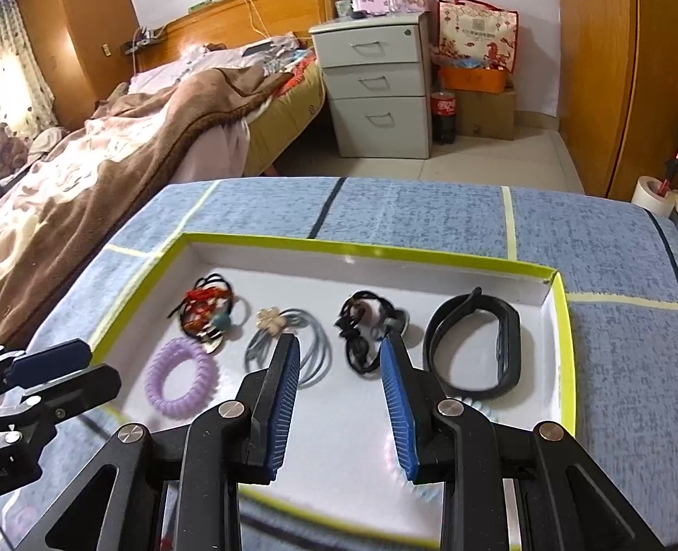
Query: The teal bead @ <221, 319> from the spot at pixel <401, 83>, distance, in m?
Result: 1.152 metres
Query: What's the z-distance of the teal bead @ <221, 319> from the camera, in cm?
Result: 21.3 centimetres
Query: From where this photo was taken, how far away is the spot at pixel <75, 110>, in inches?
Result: 63.4 inches
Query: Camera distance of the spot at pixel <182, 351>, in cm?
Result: 20.8 centimetres
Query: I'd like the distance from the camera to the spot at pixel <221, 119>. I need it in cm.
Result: 75.8 centimetres
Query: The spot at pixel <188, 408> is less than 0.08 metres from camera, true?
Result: nope
